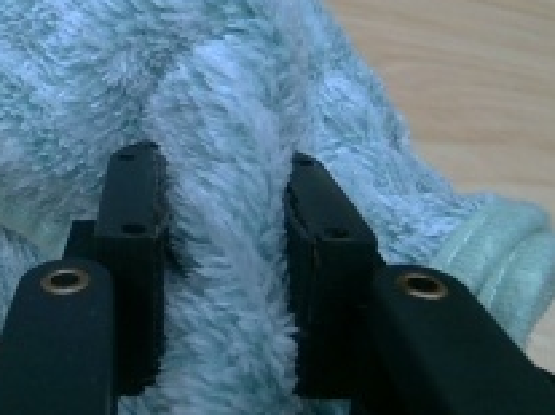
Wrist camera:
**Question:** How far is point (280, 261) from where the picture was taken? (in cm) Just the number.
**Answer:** 9

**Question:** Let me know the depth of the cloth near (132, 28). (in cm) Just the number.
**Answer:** 11

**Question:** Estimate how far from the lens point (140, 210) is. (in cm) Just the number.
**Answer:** 8

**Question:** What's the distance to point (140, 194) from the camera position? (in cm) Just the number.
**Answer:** 8

